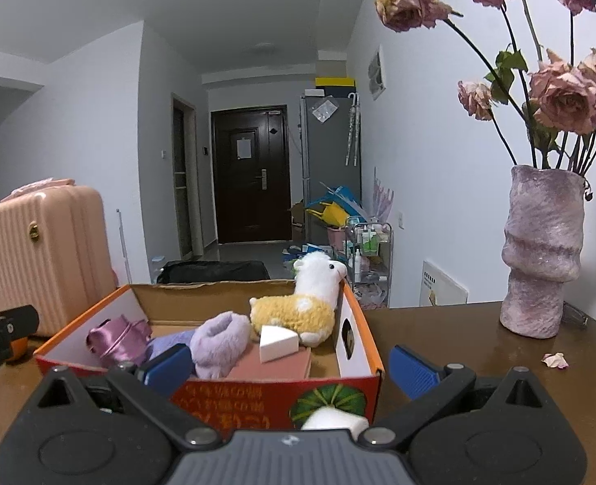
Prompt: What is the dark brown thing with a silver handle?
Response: A door

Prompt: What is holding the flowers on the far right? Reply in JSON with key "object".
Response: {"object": "vase"}

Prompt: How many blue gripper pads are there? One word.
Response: Two

Prompt: If I'm looking through this camera, how far away is the alpaca plush near <309, 302>? Measure in cm. Leave out the unit.
Response: 34.9

Prompt: What's the camera depth reading for point <298, 400>? Measure in cm. Leave out the unit.
Response: 19.9

